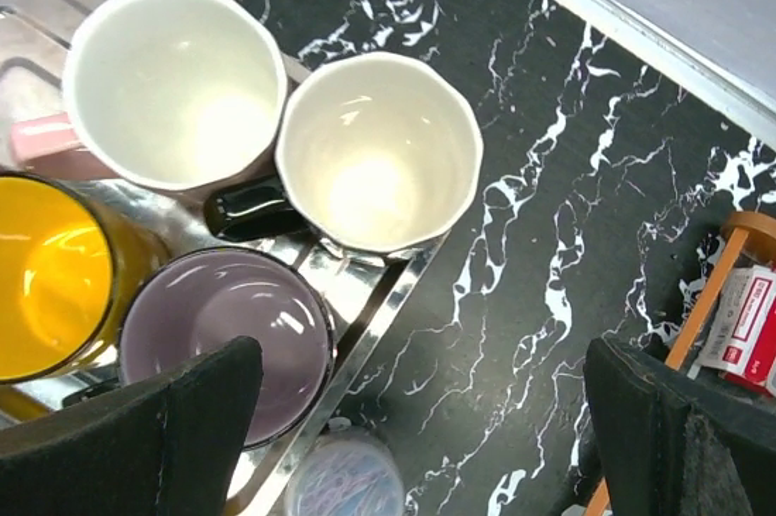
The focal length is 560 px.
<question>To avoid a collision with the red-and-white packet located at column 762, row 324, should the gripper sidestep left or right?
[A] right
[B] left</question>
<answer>B</answer>
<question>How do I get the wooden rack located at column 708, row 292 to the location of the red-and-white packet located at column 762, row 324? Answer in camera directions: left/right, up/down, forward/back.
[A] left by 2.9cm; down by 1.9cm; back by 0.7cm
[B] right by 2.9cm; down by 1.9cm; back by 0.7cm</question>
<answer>B</answer>
